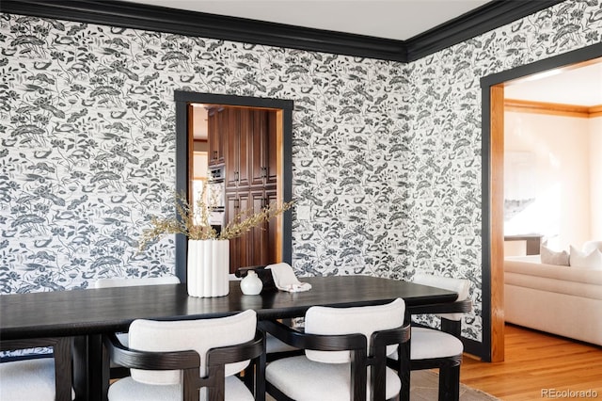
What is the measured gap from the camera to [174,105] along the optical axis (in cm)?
464

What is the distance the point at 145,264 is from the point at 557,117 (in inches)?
283

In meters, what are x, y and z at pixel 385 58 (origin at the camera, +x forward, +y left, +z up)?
(5.45, -0.83, 1.39)

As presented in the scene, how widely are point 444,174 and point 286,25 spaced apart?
196 centimetres

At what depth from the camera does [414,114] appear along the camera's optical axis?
550cm

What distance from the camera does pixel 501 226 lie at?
460cm

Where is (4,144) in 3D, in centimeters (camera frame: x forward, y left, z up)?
(413, 221, 42)

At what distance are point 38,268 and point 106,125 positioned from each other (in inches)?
48.1

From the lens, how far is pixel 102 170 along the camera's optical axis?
4.41 metres

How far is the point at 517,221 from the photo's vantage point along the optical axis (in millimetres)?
8578

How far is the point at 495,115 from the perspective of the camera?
457 cm

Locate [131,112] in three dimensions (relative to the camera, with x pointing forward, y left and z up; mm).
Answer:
(4496, 1377, 713)

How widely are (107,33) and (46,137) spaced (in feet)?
3.15

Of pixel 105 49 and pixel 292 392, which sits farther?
pixel 105 49

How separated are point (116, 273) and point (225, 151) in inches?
105

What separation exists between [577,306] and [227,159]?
4.06 meters

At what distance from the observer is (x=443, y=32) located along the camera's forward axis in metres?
4.98

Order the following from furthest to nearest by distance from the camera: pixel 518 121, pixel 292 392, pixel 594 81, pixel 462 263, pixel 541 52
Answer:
pixel 518 121 → pixel 594 81 → pixel 462 263 → pixel 541 52 → pixel 292 392

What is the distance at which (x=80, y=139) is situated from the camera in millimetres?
4344

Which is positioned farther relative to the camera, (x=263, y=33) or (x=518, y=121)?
(x=518, y=121)

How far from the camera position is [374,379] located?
7.65ft

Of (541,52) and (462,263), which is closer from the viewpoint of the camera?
(541,52)

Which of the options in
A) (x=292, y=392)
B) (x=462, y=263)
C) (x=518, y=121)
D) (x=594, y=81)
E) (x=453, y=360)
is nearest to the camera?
(x=292, y=392)
